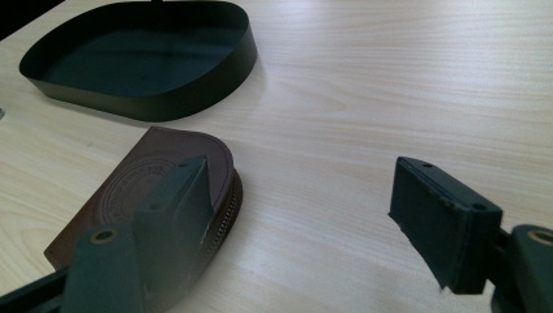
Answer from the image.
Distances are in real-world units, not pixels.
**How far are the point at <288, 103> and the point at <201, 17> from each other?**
About 18.1 cm.

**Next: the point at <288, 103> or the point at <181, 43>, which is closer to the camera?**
The point at <288, 103>.

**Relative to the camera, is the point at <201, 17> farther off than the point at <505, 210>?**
Yes.

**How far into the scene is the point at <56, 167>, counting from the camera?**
About 24.0 cm.

